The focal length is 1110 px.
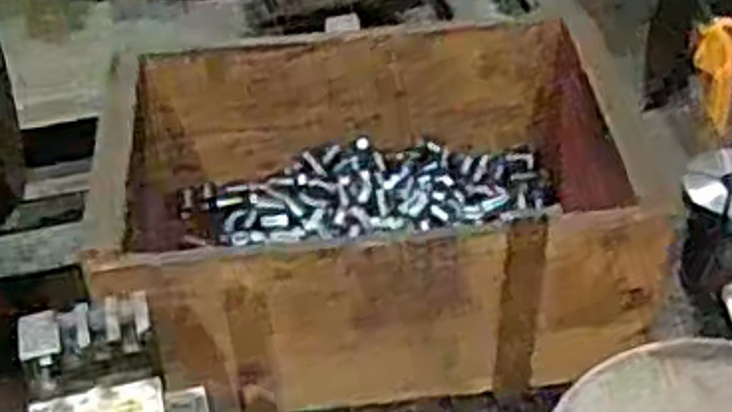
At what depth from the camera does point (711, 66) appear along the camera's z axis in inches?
38.94

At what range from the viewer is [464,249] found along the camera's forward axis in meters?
0.671

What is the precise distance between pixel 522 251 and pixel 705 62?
41.0 cm

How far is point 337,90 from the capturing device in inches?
34.25

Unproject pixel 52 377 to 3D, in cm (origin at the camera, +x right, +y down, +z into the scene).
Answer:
(-16.3, 8.9, 58.1)

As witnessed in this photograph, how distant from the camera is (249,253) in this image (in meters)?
0.668

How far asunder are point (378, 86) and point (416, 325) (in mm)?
234

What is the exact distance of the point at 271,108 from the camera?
0.867m

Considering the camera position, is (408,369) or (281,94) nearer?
(408,369)

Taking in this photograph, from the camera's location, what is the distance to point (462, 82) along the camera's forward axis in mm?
869

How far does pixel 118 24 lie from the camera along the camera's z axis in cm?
119.9

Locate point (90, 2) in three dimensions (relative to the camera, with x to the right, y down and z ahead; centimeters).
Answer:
(-29.4, -21.7, 119.7)

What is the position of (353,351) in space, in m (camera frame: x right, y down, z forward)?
(-0.008, 0.094, 0.719)

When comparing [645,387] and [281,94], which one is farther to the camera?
[281,94]

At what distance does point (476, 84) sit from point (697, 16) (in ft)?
0.796

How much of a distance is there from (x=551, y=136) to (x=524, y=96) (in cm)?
3.9

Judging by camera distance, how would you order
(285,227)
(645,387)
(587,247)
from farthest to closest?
1. (285,227)
2. (587,247)
3. (645,387)

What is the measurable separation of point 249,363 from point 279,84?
0.247m

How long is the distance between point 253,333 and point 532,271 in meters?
0.177

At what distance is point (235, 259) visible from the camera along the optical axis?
668 mm

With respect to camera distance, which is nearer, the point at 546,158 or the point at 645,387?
the point at 645,387

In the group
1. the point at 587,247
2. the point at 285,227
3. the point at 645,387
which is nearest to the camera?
the point at 645,387

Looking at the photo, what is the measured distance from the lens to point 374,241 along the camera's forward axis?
668mm
